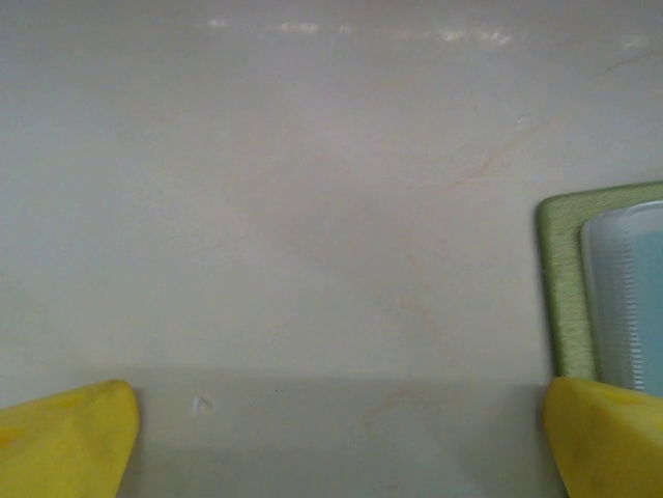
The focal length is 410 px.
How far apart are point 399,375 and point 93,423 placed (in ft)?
0.216

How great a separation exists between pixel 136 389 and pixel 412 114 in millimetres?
92

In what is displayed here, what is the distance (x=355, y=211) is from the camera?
0.314 feet

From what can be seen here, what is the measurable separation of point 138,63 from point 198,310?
2.36 inches

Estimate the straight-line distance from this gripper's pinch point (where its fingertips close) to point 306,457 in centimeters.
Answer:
1.7

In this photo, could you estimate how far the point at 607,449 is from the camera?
7.2 cm

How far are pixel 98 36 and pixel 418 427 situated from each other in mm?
120

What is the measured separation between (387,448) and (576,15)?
0.366 feet

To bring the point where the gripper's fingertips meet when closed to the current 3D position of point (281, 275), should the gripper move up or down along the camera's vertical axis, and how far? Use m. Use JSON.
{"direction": "up", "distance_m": 0.029}

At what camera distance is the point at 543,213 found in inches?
3.72

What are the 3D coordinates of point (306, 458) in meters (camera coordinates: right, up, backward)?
(-0.006, -0.050, -0.097)

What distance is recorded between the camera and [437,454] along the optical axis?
0.317ft

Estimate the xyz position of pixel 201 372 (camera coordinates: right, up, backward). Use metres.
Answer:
(-0.031, -0.030, -0.097)

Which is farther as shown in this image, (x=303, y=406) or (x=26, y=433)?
(x=303, y=406)

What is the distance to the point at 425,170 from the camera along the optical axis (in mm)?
95

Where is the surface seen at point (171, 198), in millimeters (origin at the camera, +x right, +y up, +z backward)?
(-38, 12, -96)

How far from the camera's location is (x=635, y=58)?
95 millimetres

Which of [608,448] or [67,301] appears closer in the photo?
[608,448]

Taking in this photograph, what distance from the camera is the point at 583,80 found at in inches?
3.73

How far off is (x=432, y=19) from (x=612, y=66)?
4.4 cm

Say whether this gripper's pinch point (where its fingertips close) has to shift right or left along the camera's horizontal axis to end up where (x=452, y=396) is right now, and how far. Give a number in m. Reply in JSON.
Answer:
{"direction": "right", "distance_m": 0.027}

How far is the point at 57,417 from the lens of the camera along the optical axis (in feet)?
0.242

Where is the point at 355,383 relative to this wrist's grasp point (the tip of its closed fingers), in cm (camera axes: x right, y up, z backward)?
(0.4, 0.3, -0.3)

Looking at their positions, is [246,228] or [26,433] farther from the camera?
[246,228]

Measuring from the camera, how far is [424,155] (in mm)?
95
